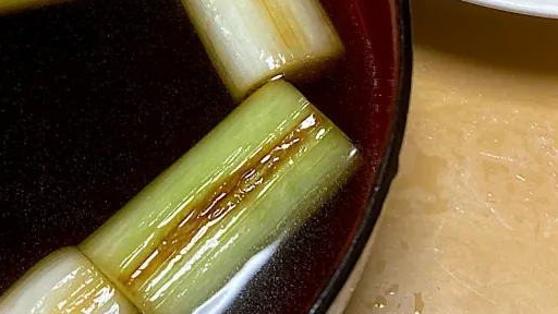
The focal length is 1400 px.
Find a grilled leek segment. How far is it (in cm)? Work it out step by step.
Location: (223, 204)
Endpoints: (121, 287), (327, 119)
Size in pixels = sqrt((327 - 121)^2 + (287 - 119)^2) = 266 px
Actual size: about 4.0 cm
Distance from the camera = focal length * actual size / size in pixels = 1400 * 4.0 / 266 = 21.1 cm
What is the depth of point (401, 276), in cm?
24.9
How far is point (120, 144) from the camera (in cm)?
22.5
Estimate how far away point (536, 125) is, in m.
0.261
